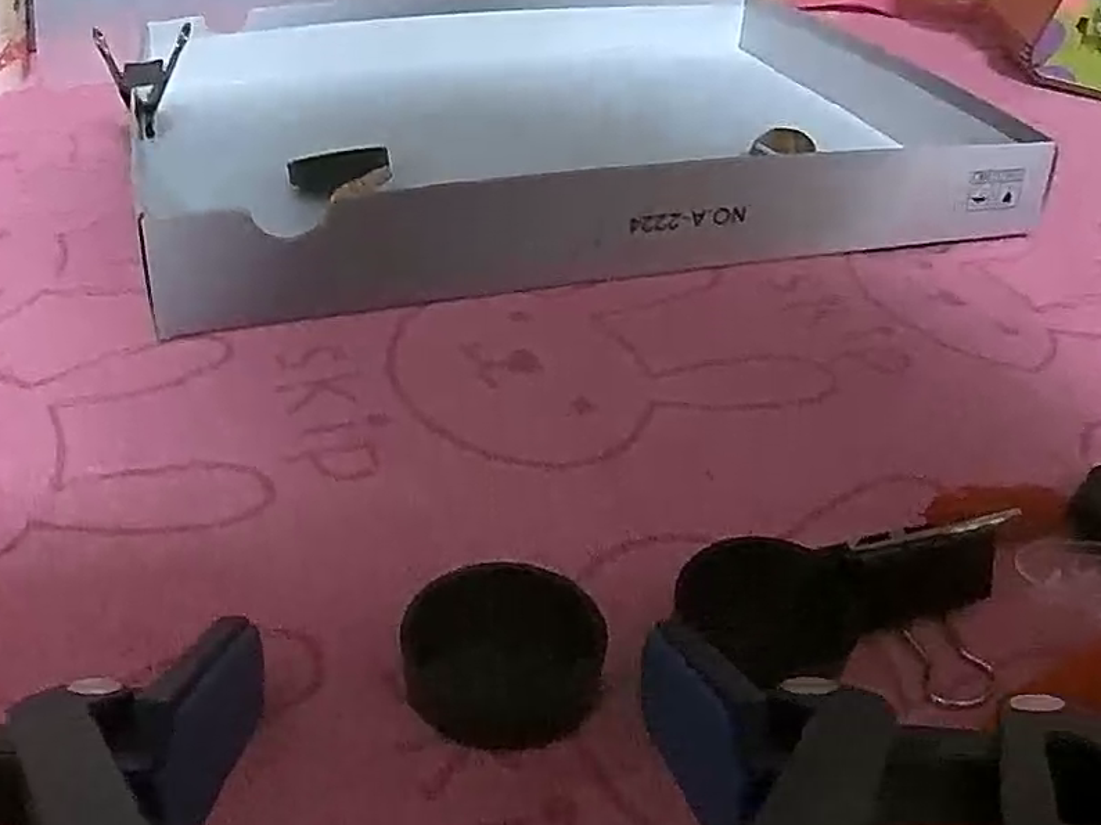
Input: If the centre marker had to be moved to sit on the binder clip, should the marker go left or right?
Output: Right
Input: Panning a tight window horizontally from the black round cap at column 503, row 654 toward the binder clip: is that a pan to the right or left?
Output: Right
